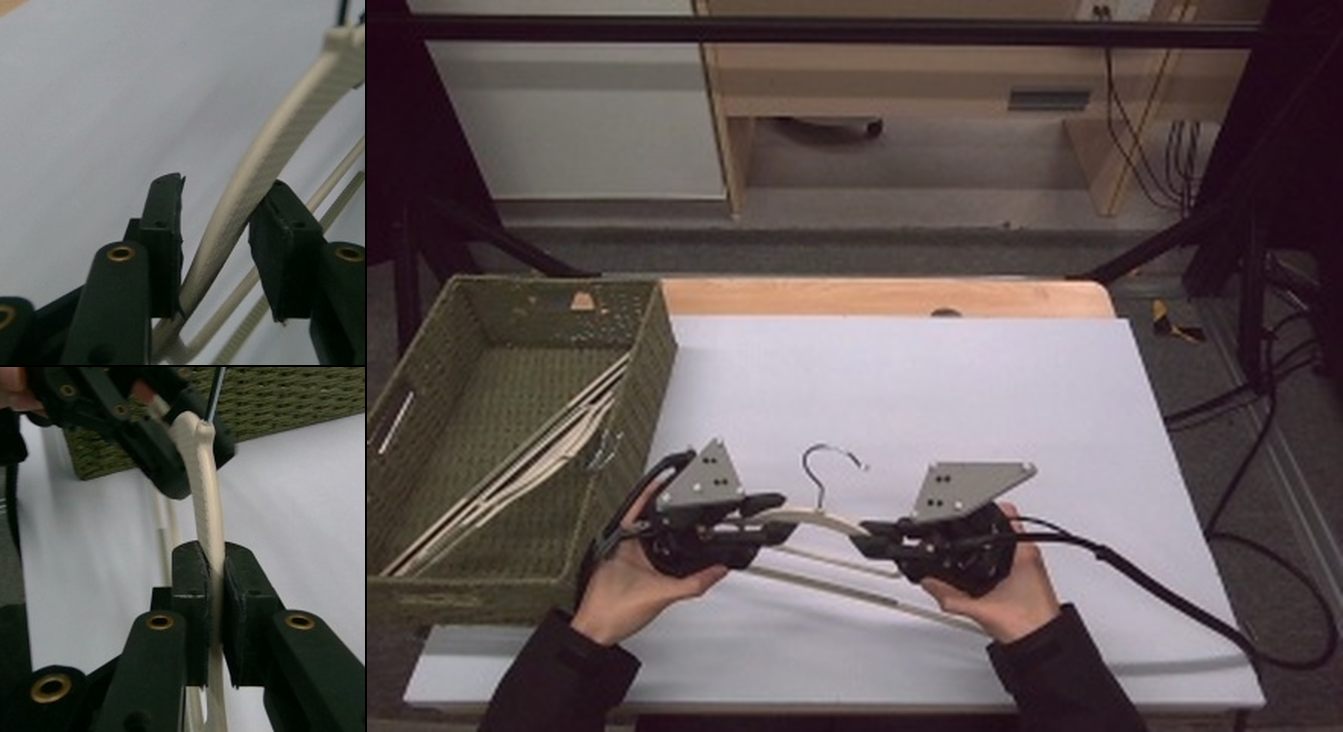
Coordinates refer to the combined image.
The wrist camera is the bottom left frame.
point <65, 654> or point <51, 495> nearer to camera point <65, 654>
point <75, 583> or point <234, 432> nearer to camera point <75, 583>
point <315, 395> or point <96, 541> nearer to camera point <96, 541>
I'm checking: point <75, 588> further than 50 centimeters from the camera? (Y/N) N
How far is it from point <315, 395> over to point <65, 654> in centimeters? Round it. 37
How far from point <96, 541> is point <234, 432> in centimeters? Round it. 20
